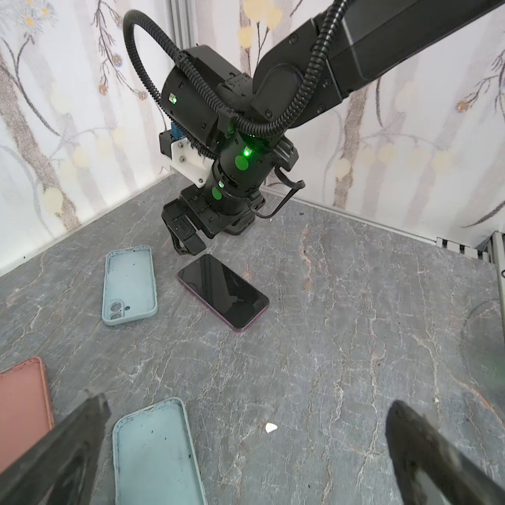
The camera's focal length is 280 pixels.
If the left half of the photo were blacked out, could you still see the light blue case at (130, 286)?

No

Does a rightward nudge carry the light blue case at (130, 286) away from the centre or toward the centre of the image?

Toward the centre

